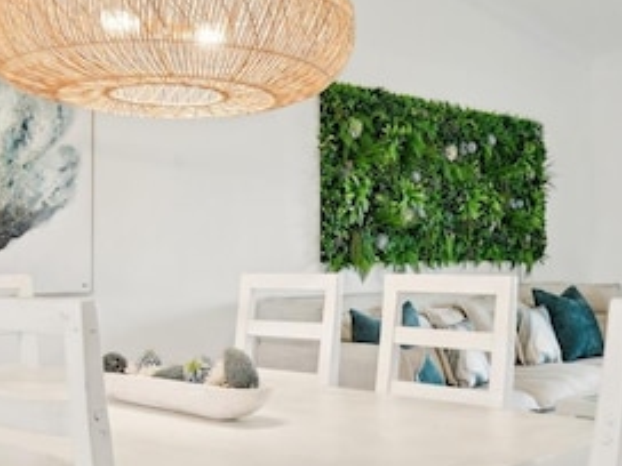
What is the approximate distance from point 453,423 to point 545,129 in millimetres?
5144

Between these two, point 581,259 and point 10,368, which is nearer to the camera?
point 10,368

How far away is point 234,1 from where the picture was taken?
1.92 metres

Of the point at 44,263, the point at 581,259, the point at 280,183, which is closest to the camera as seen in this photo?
the point at 44,263

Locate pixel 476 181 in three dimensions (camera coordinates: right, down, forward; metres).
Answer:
(1.08, -0.33, 5.88)

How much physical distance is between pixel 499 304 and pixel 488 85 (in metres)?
4.03

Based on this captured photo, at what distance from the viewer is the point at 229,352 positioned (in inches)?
76.5

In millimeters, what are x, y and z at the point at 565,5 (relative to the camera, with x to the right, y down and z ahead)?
(1718, -1542, 6155)

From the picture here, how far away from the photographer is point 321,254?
4722mm

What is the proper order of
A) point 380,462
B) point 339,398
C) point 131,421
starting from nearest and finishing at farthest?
1. point 380,462
2. point 131,421
3. point 339,398

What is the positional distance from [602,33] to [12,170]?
4.91m

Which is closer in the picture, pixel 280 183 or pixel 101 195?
pixel 101 195

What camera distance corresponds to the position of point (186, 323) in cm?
399

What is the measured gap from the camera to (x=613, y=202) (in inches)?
284

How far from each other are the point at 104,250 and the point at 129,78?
1706 millimetres

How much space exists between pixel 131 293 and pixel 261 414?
1.87 meters

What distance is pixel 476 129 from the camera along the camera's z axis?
5.88m

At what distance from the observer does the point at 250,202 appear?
4.34 metres

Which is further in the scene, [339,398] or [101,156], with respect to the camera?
[101,156]

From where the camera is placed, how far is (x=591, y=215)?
7.26 m

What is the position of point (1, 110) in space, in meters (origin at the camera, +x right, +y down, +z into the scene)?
(-1.18, -0.47, 3.29)

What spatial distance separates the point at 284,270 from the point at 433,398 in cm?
211

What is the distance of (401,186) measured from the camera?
5233 mm
